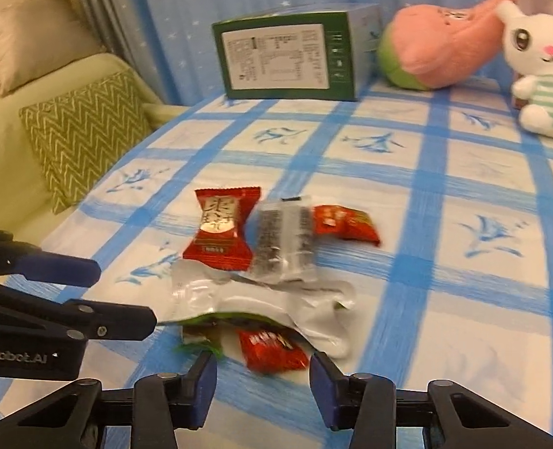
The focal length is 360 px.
**Using depth, how far is point column 151, row 424 from point column 91, row 330? Measure in mm.**
roughly 93mm

**Need depth of point column 217, row 85 from the camera. Measure in mm.**
roughly 1179mm

**Which has the larger distance to the camera, point column 422, row 22 or point column 91, row 330?**
point column 422, row 22

**closest to cam between point column 376, row 67 and point column 127, row 65?**
point column 376, row 67

**Camera-wise, point column 151, row 424 or point column 261, row 127, which is closer?**
point column 151, row 424

**How far off is point column 376, row 67 from point column 127, row 65? Measure in mm.**
roughly 1022mm

